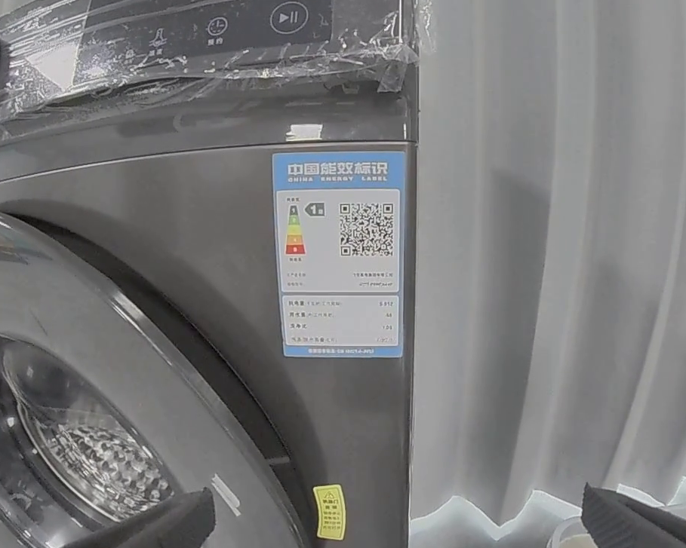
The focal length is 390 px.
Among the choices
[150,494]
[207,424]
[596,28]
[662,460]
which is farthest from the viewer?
[662,460]

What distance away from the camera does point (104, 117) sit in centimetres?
19.9

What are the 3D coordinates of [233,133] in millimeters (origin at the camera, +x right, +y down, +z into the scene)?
(-57, -72, 195)

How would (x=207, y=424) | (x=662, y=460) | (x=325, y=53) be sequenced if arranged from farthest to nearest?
(x=662, y=460)
(x=207, y=424)
(x=325, y=53)

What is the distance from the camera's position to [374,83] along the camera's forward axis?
0.180 meters

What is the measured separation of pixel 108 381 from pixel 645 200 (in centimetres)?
74.6

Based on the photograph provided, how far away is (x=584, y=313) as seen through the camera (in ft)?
2.109

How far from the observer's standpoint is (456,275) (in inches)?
25.40

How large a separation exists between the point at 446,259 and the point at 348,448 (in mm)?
450

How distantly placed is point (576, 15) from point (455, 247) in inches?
17.07

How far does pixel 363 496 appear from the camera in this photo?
240 millimetres

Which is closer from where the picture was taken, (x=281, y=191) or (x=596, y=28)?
(x=281, y=191)

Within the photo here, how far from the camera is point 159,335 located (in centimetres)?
19.0

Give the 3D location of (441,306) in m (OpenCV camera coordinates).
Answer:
(0.164, 0.054, 0.644)

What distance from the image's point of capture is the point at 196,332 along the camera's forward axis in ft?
0.736

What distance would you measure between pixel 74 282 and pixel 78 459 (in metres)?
0.348

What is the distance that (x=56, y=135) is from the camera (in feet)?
0.678

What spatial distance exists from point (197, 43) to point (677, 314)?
2.721ft

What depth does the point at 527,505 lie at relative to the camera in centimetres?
74.7

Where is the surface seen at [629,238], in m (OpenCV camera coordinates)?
(0.488, -0.068, 0.568)

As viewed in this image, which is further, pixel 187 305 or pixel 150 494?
pixel 150 494

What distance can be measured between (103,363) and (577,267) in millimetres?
678
